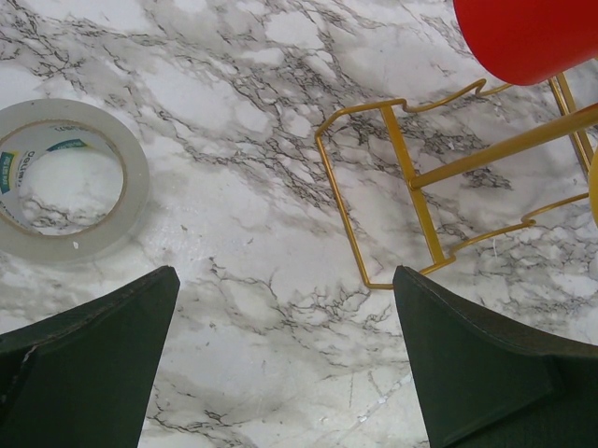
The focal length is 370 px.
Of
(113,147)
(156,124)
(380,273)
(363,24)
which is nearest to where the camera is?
(113,147)

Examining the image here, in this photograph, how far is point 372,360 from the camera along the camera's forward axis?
13.07 inches

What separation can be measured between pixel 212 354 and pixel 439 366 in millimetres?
227

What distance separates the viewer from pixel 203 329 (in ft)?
0.957

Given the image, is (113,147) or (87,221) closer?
(113,147)

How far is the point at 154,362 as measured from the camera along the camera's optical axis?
0.412ft

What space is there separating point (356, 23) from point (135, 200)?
28.9 centimetres

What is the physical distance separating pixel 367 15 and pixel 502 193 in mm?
244

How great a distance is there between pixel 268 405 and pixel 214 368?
0.055 meters

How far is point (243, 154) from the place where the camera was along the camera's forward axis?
322mm

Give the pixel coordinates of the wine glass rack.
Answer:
(413, 187)

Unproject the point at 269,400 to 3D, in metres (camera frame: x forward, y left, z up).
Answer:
(0.300, 0.027, -0.142)

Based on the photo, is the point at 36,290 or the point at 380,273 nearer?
the point at 36,290

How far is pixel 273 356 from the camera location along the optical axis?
306mm

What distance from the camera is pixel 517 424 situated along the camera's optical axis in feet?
0.221

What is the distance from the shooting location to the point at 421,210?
0.314 m

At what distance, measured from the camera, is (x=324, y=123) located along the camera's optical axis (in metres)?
0.349

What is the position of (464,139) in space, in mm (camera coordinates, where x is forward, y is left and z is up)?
(402, -180, 98)
